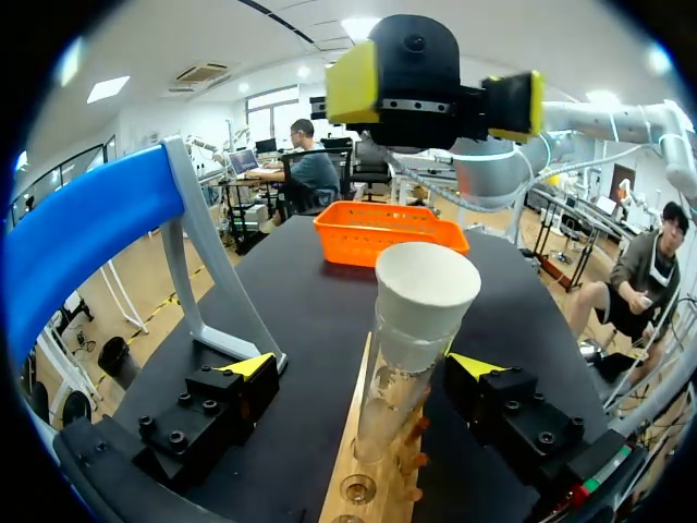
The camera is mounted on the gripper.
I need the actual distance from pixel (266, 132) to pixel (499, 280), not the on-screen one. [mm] 6414 mm
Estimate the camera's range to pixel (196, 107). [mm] 3063 mm
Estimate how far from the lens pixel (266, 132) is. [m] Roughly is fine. 4.89 m
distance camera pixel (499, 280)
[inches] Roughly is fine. 17 in
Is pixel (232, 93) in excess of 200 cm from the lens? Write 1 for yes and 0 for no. 1
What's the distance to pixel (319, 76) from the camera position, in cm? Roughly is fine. 365 cm
